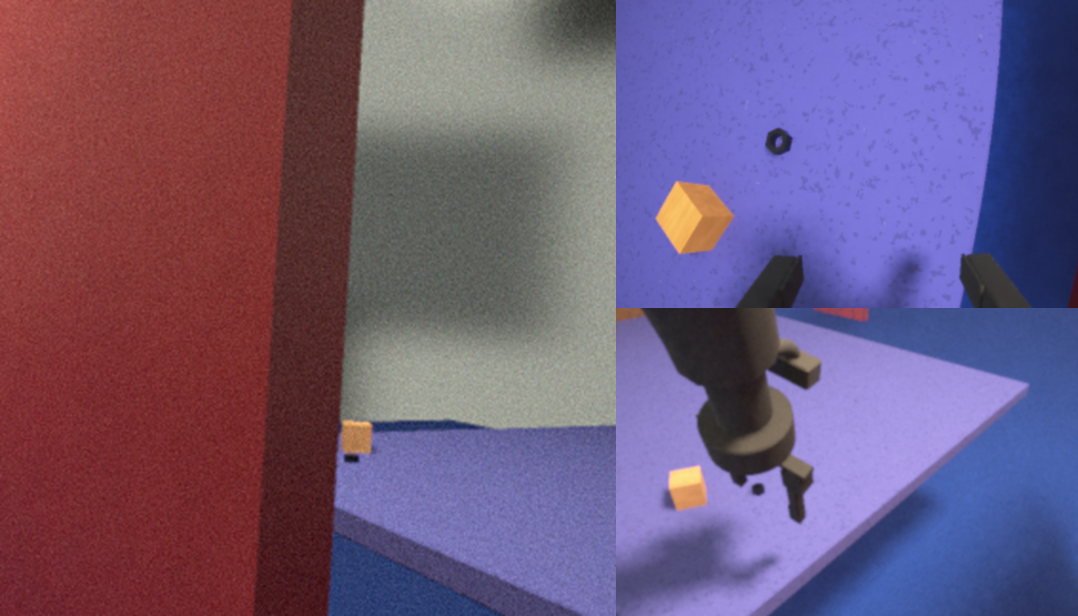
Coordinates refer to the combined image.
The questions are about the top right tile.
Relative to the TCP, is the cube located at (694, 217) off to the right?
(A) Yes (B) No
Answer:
(B)
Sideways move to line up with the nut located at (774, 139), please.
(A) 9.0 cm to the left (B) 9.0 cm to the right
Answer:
(A)
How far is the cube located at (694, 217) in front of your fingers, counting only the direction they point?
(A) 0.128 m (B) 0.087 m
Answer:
(B)
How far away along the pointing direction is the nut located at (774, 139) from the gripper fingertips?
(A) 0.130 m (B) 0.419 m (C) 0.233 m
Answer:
(A)
